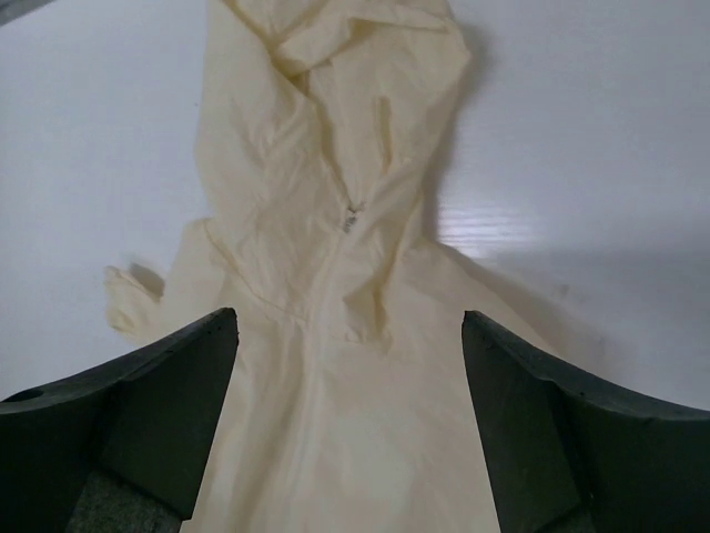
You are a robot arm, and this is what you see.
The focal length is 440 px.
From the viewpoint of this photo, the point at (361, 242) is 0.293 m away.
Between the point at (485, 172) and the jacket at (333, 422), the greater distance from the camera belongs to the jacket at (333, 422).
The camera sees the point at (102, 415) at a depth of 0.074 m.
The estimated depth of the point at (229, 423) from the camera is 0.383 m.
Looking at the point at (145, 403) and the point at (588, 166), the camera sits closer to the point at (145, 403).
